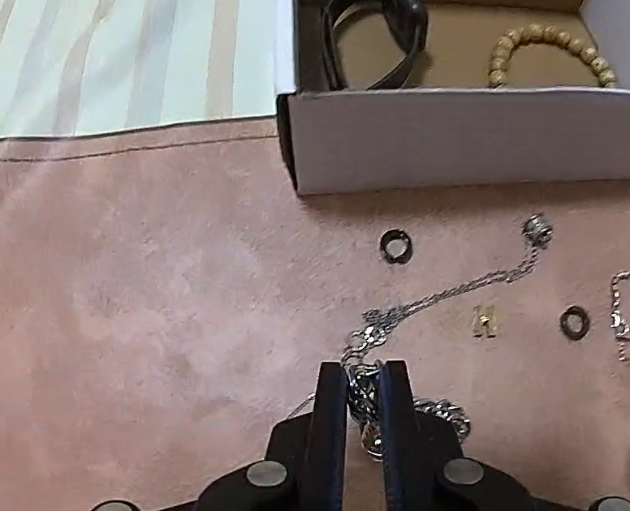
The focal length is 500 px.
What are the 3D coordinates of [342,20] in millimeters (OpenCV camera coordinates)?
(13, -124, 242)

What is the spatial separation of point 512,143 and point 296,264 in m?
0.097

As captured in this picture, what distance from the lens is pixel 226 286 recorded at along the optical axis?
0.650 feet

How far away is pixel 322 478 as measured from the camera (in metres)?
0.073

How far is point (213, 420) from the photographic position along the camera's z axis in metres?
0.181

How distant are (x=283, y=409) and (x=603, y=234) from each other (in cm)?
16.1

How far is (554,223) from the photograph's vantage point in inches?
8.05

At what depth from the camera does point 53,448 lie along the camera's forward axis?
17.6cm

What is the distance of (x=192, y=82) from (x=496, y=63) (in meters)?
0.152

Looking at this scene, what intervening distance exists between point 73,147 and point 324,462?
20.7 centimetres

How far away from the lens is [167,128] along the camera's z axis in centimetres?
22.3

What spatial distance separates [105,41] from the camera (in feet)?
0.795

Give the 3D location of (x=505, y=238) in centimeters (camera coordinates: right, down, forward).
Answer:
(8.1, -0.7, 20.2)

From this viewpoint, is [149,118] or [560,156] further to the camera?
[149,118]

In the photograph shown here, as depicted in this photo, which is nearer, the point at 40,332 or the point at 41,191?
the point at 40,332

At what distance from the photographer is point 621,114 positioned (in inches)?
6.11

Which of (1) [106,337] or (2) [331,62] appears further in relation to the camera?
(2) [331,62]

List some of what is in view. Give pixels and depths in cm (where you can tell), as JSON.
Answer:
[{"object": "black strap", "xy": [372, 28], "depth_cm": 24.0}, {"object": "striped cloth", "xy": [96, 36], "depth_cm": 24.4}, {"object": "wooden bead bracelet", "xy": [550, 53]}, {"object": "silver chain necklace", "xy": [437, 300]}, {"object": "white box", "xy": [502, 150], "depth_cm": 18.0}]
